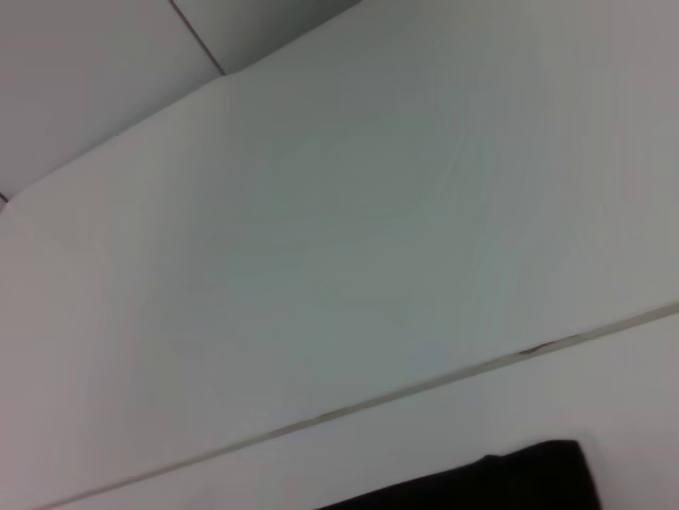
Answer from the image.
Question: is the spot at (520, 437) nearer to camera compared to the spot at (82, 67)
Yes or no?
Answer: Yes

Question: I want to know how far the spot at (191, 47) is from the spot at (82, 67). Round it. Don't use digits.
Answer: Fifteen centimetres

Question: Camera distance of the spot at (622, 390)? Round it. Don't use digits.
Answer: Twenty-seven centimetres

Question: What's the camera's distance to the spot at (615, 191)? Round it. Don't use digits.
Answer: Thirty-five centimetres

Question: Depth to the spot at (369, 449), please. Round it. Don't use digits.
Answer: Thirty-one centimetres

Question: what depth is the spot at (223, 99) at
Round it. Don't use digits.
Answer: Seventy-nine centimetres

